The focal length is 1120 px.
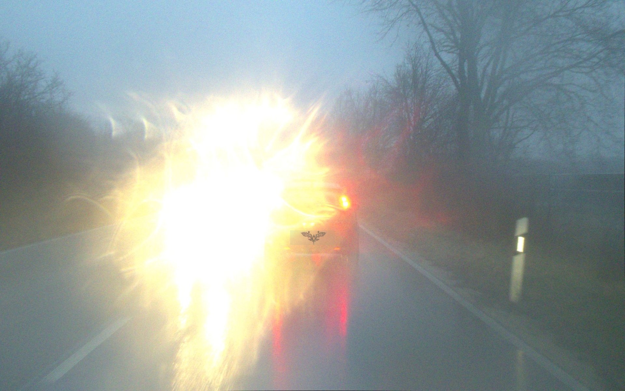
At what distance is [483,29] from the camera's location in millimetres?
30629

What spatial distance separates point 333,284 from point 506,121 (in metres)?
13.0

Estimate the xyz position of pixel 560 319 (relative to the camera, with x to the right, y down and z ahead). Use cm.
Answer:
(268, 137, 1196)

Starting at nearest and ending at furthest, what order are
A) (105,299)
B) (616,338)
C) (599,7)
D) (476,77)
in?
(616,338)
(105,299)
(599,7)
(476,77)

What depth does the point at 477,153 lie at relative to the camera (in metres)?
30.5

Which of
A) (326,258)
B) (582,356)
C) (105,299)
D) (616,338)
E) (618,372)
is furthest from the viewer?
(326,258)

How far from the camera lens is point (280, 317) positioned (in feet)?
60.1

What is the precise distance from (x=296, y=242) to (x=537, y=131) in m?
12.1

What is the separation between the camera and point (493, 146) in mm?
30329

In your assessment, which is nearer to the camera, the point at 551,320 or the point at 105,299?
the point at 551,320

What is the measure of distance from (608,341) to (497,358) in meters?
3.35

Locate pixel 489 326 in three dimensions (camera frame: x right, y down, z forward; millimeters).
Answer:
(2153, 1616, 13431)

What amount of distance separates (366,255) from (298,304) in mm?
1395

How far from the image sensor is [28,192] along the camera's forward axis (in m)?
40.0

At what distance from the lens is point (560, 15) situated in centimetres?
2860

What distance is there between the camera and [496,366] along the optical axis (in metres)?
13.8

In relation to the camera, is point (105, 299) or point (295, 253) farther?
point (295, 253)

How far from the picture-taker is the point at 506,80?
3021 cm

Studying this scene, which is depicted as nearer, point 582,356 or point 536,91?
point 582,356

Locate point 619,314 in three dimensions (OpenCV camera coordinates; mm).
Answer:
(3766, 1488, 13581)

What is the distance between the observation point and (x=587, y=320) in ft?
37.8

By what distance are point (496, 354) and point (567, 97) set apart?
15406 mm

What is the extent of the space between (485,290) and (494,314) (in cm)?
249
